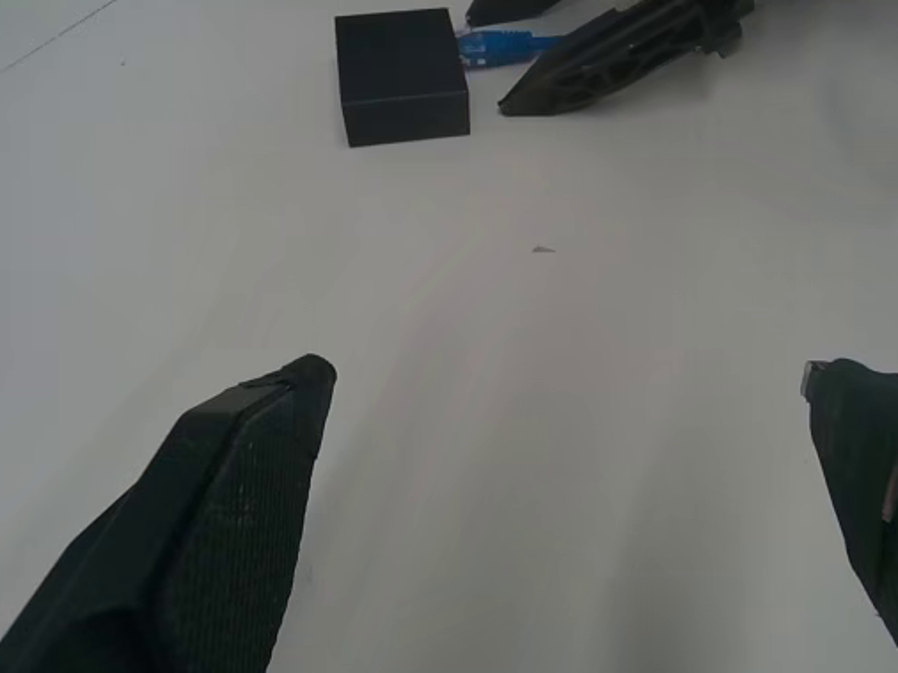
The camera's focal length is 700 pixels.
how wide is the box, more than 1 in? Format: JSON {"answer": true}
